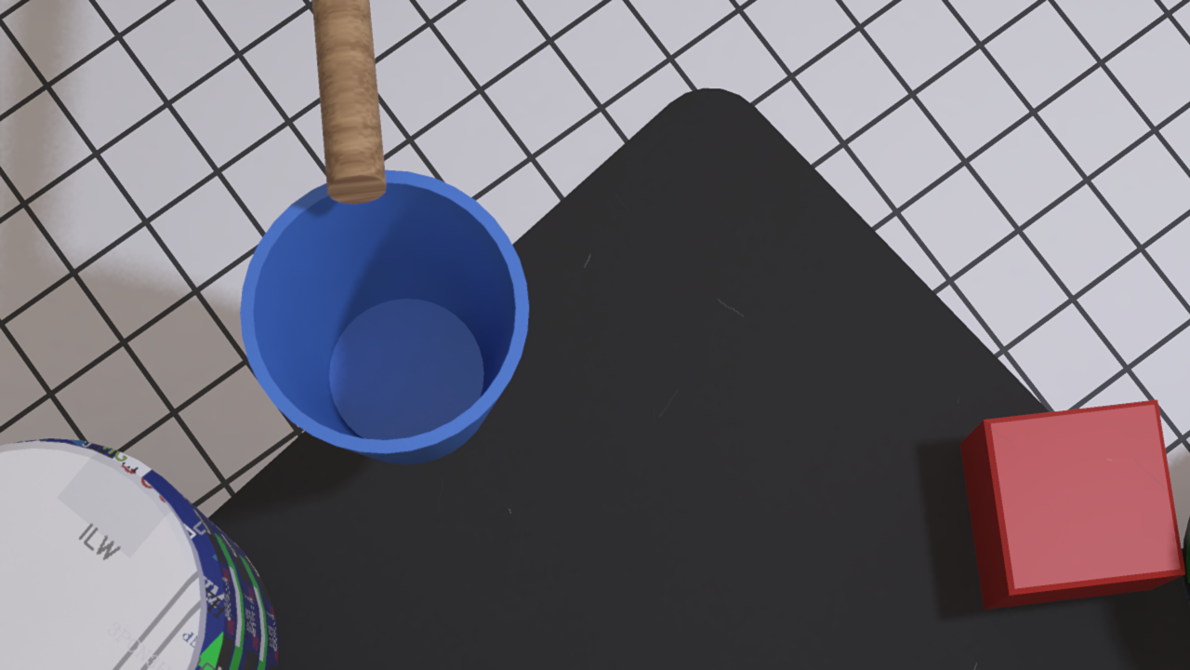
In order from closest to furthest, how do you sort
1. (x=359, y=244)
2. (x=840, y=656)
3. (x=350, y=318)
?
(x=359, y=244) < (x=350, y=318) < (x=840, y=656)

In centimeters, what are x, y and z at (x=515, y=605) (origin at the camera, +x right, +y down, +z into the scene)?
(-2.2, 7.6, 76.1)

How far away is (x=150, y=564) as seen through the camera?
0.62 meters

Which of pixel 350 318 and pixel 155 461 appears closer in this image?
pixel 350 318

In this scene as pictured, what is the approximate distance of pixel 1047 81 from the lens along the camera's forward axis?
0.79 m

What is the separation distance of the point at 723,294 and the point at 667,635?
0.324 ft

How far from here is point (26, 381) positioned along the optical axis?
772mm

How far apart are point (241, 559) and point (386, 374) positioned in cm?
6.3

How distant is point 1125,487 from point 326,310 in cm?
21.7

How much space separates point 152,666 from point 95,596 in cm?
2.1

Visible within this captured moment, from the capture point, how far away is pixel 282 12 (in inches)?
31.20

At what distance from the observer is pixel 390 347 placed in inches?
27.62

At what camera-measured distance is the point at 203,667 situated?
0.63m

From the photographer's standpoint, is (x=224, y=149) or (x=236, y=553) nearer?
(x=236, y=553)

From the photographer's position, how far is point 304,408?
629 millimetres

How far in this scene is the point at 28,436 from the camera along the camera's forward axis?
76.9 cm

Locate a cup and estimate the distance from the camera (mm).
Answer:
[386,317], 703 mm

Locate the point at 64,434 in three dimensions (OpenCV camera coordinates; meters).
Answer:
(-0.150, 0.028, 0.769)
